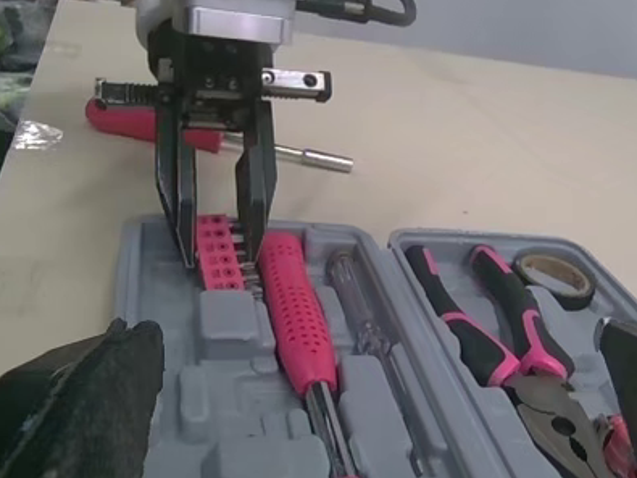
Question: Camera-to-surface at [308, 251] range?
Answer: ~30.5 centimetres

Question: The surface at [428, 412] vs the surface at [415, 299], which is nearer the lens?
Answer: The surface at [428, 412]

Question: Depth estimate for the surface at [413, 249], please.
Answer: ~32.2 centimetres

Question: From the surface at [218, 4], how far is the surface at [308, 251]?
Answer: ~12.0 centimetres

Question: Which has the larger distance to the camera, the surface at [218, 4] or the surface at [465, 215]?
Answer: The surface at [465, 215]

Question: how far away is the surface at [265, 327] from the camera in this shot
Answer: ~25.1 centimetres

